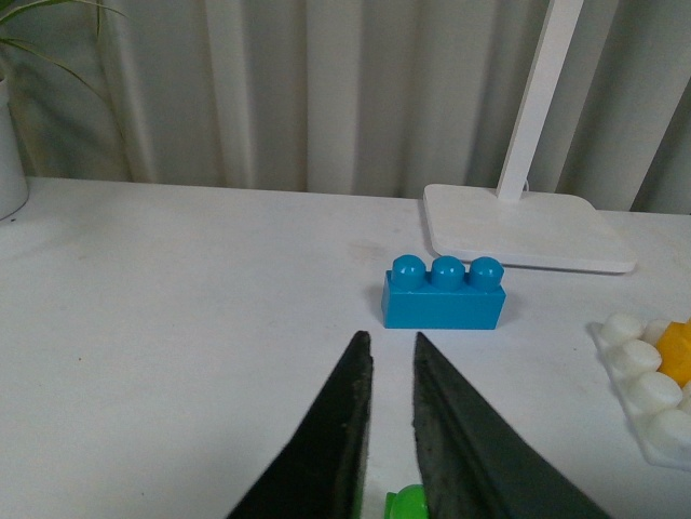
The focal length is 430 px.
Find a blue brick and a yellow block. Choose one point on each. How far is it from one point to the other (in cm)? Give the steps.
Blue brick: at (445, 293), depth: about 35.0 cm
Yellow block: at (676, 351), depth: about 31.5 cm
Offset in the image plane: about 16.9 cm
Depth offset = 35.0 - 31.5 = 3.5 cm
Distance = sqrt(offset in the image plane^2 + depth offset^2) = sqrt(16.9^2 + 3.5^2) = 17.3 cm
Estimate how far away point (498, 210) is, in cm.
53.9
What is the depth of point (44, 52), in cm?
56.4
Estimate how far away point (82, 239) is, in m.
0.468
